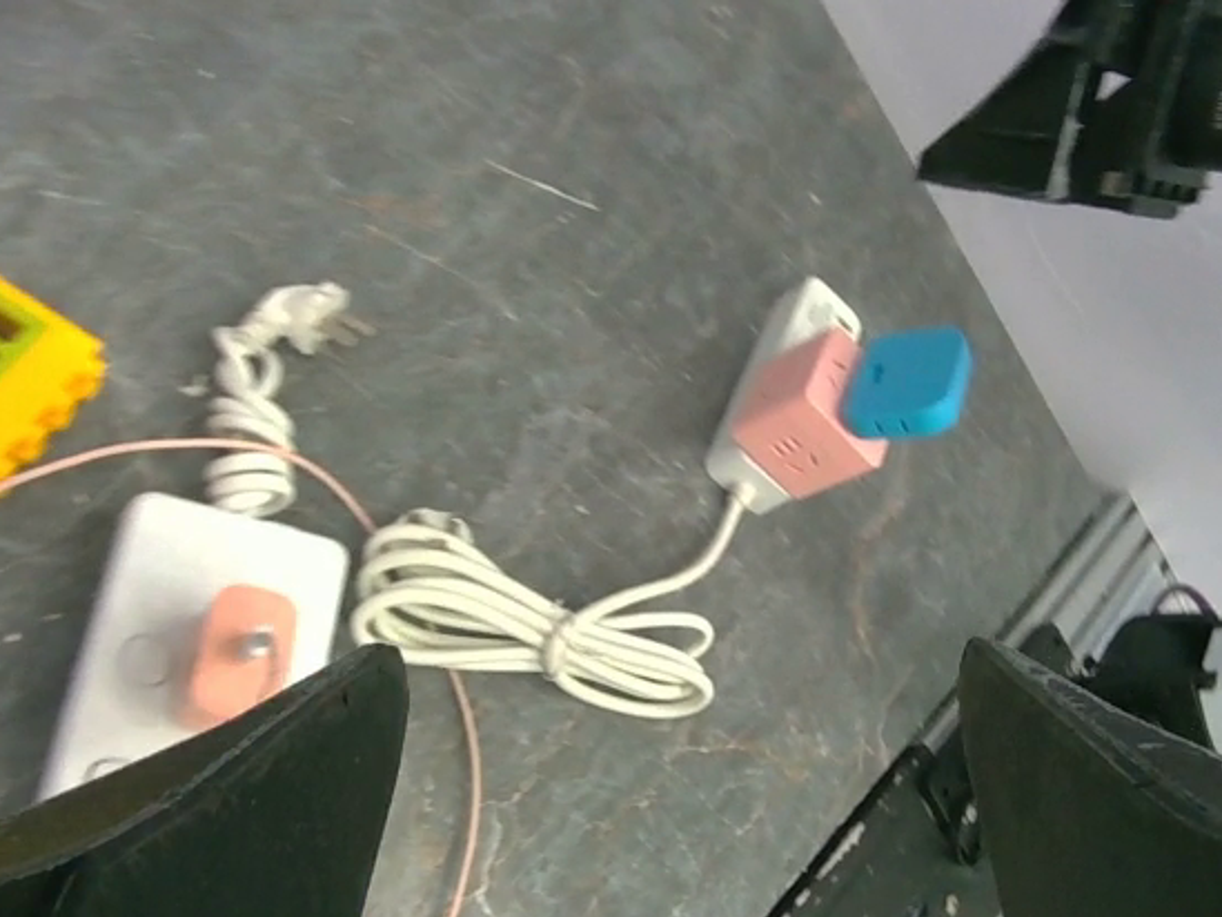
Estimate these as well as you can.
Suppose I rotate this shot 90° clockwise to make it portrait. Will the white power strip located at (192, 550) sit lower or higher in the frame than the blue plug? higher
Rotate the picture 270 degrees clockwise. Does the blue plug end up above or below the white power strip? above
